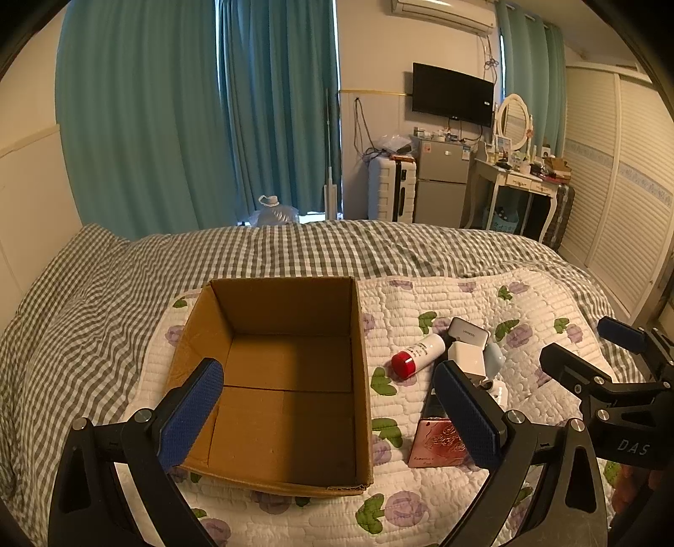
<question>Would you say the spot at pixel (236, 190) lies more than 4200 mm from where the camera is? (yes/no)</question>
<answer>No</answer>
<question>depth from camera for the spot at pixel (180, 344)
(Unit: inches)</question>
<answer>9.3 in</answer>
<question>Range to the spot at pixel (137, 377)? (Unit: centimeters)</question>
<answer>30.2 cm</answer>
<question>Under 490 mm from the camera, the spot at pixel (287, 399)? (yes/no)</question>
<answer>Yes</answer>
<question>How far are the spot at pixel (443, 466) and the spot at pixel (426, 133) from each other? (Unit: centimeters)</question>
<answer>198.1 cm</answer>
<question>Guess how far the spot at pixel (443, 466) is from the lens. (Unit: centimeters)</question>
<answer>23.1 cm</answer>
